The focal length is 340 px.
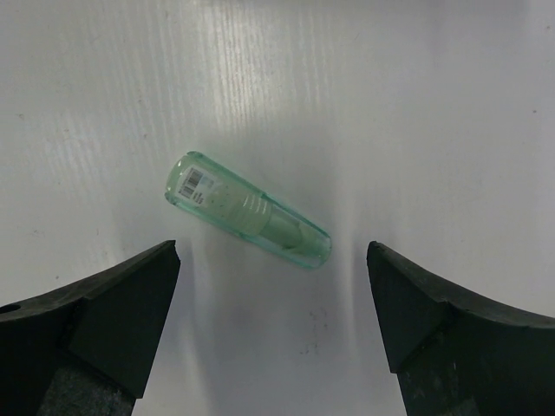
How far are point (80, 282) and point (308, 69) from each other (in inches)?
5.04

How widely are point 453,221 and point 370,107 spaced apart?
0.076 meters

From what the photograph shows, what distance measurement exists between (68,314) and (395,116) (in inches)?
6.09

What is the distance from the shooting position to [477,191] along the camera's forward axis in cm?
17.9

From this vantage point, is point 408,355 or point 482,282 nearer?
point 408,355

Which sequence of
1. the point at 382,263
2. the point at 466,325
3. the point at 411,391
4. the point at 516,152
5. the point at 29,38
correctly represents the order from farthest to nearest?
the point at 516,152 > the point at 29,38 > the point at 382,263 > the point at 411,391 > the point at 466,325

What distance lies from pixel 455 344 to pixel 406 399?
0.042 meters

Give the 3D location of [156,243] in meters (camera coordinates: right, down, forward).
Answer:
(-0.065, 0.019, 0.170)

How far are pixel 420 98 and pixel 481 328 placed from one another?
13.3 cm

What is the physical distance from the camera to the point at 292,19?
155 millimetres

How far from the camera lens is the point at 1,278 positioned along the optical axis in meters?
0.167

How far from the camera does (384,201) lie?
0.176 meters

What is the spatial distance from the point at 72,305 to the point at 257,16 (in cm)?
13.8

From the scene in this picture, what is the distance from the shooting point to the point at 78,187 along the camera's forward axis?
16.2cm

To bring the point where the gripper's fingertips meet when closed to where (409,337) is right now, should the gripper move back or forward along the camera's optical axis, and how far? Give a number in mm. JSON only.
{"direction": "back", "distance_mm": 51}

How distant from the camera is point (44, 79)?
0.152 metres

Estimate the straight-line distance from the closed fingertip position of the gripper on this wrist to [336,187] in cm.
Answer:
4.8

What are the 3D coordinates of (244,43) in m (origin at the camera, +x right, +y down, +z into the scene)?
(-0.019, -0.074, 0.156)

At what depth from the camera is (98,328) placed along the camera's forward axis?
0.086 metres

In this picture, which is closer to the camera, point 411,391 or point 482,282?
point 411,391

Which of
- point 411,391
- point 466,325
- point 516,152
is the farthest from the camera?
point 516,152

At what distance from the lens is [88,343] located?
8.2cm

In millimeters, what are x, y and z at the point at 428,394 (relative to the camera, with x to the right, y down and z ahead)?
(36, 48, 85)

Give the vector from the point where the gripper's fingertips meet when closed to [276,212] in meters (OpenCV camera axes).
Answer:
(0.002, -0.016, 0.015)

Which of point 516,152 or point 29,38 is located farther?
point 516,152

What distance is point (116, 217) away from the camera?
166 millimetres

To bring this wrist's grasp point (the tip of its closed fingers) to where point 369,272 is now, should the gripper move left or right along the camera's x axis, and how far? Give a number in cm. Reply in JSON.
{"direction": "right", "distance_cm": 4.2}
